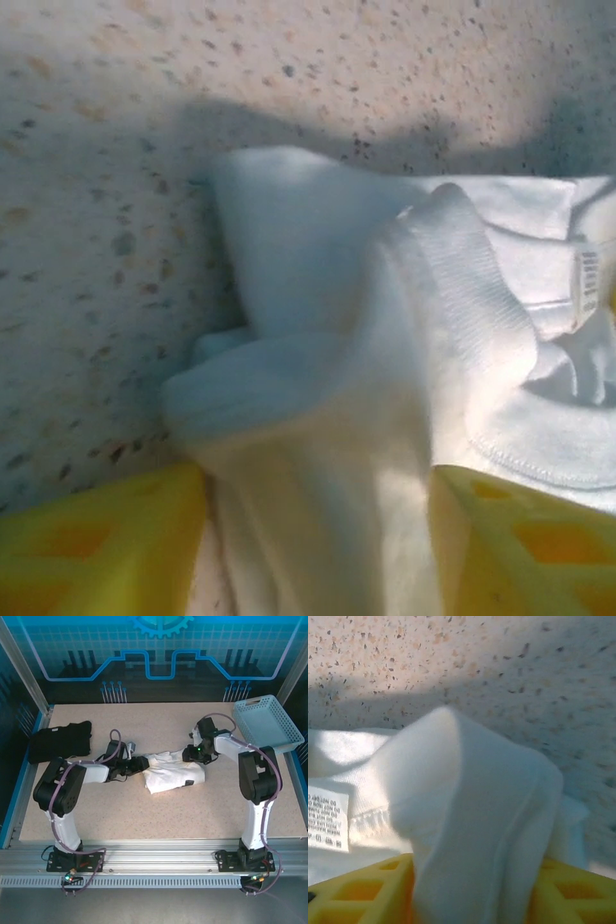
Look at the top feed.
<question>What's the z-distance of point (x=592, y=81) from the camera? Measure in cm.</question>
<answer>around 27.2 cm</answer>
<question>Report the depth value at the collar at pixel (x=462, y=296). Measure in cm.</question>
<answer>around 12.1 cm</answer>
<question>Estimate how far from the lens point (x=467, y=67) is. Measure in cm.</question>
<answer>around 18.1 cm</answer>
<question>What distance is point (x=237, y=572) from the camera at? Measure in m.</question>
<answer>around 0.105 m</answer>
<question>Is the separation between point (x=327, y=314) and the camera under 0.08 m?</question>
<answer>no</answer>
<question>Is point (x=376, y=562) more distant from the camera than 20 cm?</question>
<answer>no</answer>
